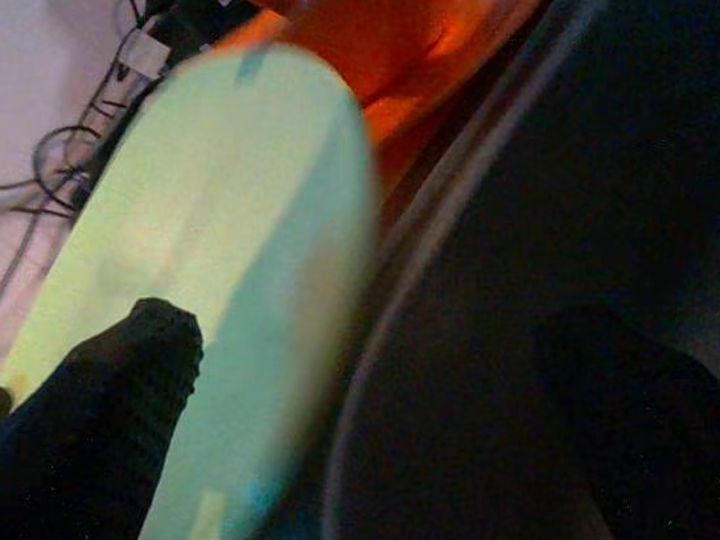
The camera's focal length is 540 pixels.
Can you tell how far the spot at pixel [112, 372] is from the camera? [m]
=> about 0.069 m
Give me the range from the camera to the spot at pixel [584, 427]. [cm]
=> about 8.6 cm
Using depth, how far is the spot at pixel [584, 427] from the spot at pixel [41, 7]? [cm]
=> about 80.1 cm
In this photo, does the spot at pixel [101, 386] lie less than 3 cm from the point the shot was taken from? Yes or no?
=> no
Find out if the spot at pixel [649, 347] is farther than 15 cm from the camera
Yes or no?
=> no
